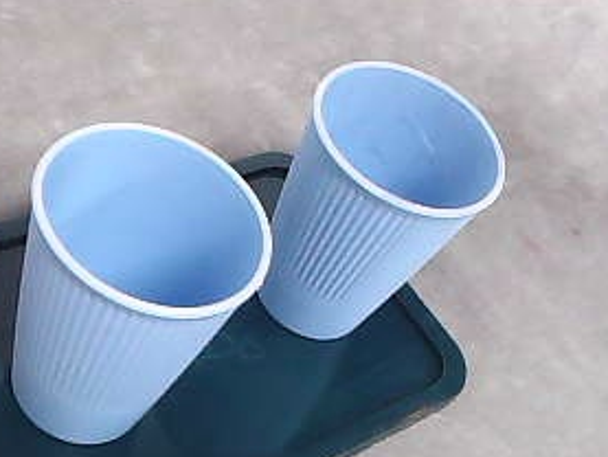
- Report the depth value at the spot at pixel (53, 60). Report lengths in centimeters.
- About 53.2 centimeters.
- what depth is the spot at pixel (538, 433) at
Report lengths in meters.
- Somewhere near 0.496 meters.
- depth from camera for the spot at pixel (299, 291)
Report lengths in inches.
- 17.6 inches from the camera.
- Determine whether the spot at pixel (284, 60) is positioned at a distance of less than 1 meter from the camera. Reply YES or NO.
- YES
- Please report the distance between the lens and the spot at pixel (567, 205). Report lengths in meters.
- Estimated at 0.624 meters.
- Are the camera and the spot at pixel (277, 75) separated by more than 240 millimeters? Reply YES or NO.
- YES
